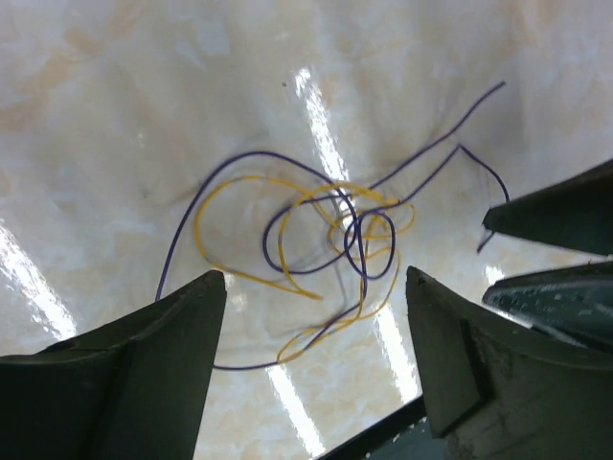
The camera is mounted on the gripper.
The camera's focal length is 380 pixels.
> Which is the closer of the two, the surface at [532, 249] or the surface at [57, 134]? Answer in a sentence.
In the depth comparison of the surface at [532, 249] and the surface at [57, 134], the closer one is the surface at [57, 134].
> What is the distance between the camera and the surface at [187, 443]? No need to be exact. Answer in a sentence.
In camera coordinates, the surface at [187, 443] has a depth of 0.11 m.
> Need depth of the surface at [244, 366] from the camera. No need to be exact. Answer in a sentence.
The depth of the surface at [244, 366] is 0.20 m.
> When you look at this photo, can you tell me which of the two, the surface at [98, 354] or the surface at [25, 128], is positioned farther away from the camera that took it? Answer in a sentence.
Comparing how far the surface at [98, 354] and the surface at [25, 128] are from the camera, the farther is the surface at [25, 128].
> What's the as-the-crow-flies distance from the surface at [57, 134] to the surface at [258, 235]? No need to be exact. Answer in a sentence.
As the crow flies, the surface at [57, 134] to the surface at [258, 235] is 0.09 m.
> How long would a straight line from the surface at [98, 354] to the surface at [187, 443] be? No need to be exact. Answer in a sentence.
The straight-line distance between the surface at [98, 354] and the surface at [187, 443] is 0.05 m.
